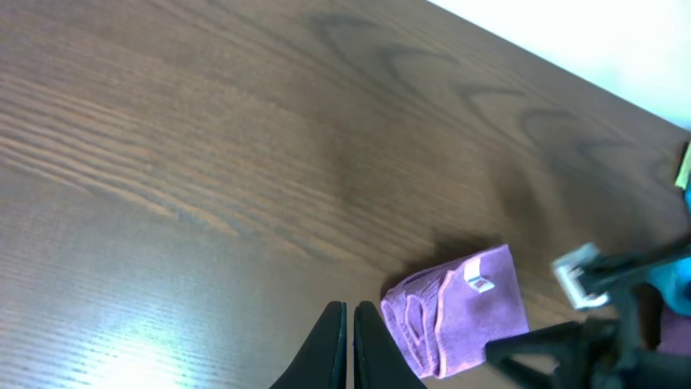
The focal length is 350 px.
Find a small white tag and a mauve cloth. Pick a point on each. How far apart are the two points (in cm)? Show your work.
Small white tag: pixel (481, 284), depth ~ 36.5 cm
Mauve cloth: pixel (445, 318), depth ~ 35.2 cm
Gap across the image ~ 5.1 cm
Depth gap = 36.5 - 35.2 = 1.3 cm
Straight-line distance = sqrt(gap across the image**2 + depth gap**2) = sqrt(5.1**2 + 1.3**2) = 5.3 cm
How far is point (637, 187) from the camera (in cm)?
51.4
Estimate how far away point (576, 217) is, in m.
0.473
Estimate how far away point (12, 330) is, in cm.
28.6
